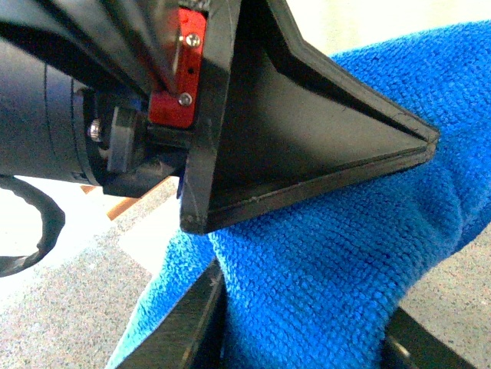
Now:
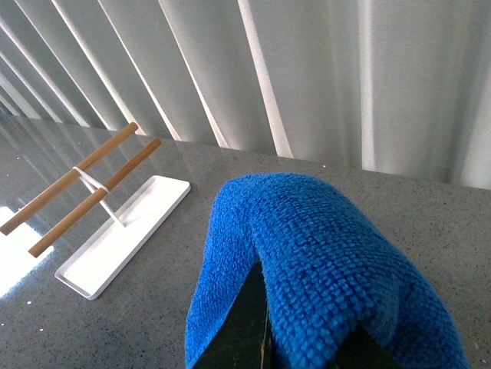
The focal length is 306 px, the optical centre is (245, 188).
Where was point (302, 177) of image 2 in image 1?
moved
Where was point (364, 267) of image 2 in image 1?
on the gripper
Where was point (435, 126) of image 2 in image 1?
out of view
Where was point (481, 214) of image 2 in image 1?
out of view
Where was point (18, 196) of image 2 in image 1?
hidden
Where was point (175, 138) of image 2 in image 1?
hidden
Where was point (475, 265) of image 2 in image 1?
out of view
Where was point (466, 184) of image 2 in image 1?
out of view
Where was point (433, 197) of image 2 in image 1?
out of view
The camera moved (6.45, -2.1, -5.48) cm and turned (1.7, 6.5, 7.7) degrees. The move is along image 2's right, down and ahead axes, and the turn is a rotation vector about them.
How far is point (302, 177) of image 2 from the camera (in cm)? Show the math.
Match in image 1: it moved, so can't triangulate
Estimated depth ~ 10.1 cm
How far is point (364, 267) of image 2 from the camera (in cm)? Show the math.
Match in image 1: it moves with the camera, so can't triangulate
Estimated depth ~ 6.8 cm
